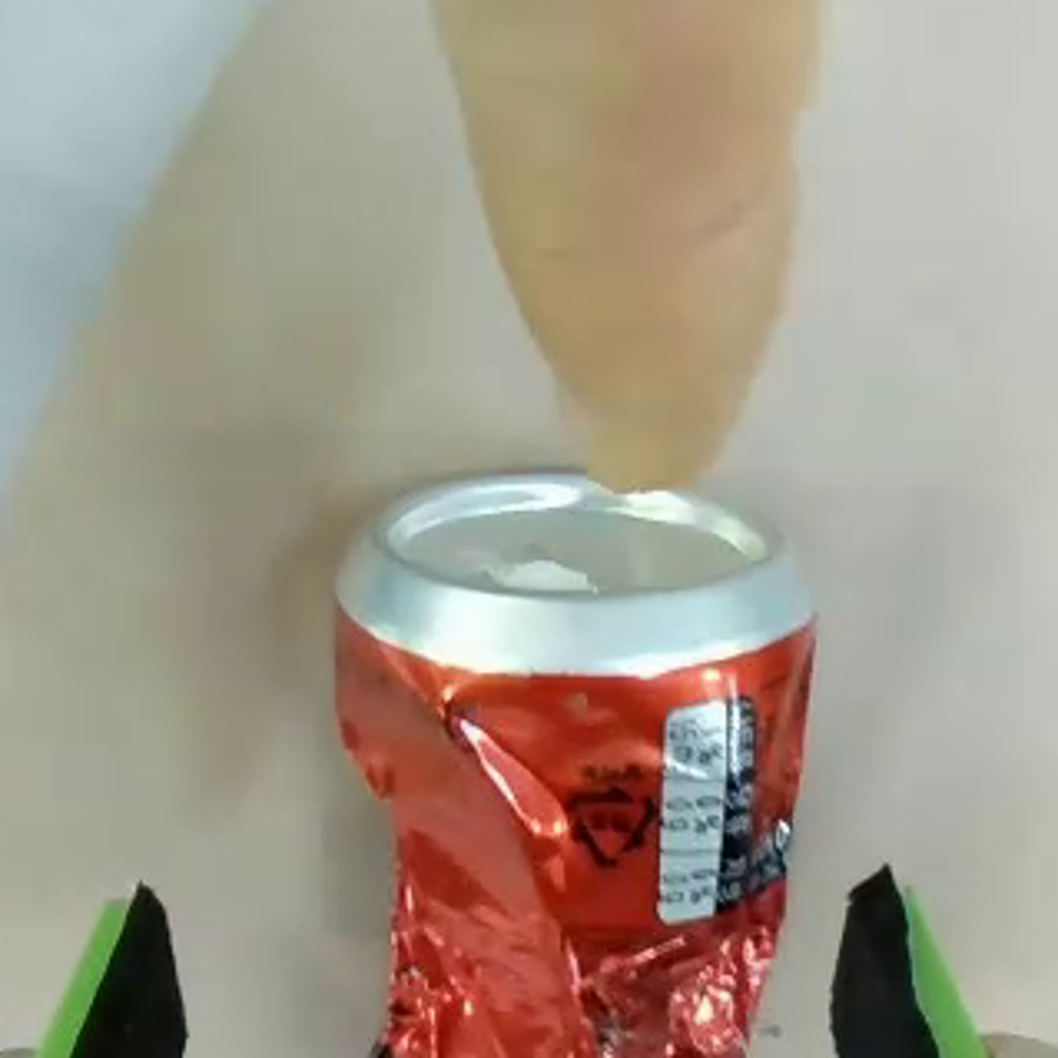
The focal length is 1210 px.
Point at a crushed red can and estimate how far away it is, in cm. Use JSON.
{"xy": [578, 890], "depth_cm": 11.6}
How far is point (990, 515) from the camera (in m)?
0.157
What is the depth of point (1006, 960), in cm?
18.7
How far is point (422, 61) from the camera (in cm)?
13.3
